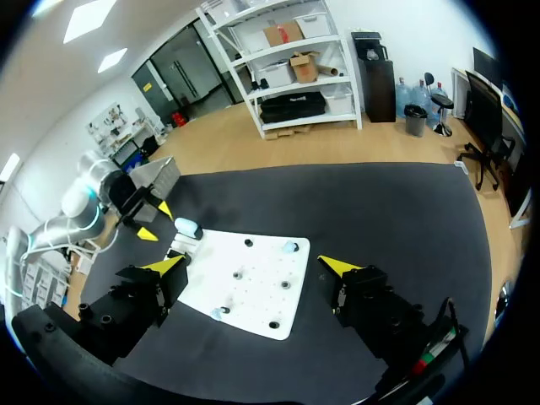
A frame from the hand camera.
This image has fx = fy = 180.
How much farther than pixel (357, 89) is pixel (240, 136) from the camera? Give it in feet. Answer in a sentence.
The difference in camera distance, pixel (240, 136) minus pixel (357, 89), is 3.6 feet.
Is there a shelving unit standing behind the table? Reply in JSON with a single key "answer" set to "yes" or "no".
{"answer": "yes"}
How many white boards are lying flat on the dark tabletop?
There is one white board lying on the tabletop.
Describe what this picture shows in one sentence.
A fisheye view of a room where black grippers with yellow tips reach over a dark table holding a white board with small dark pegs, with a white robot arm on the left and furniture in the background.
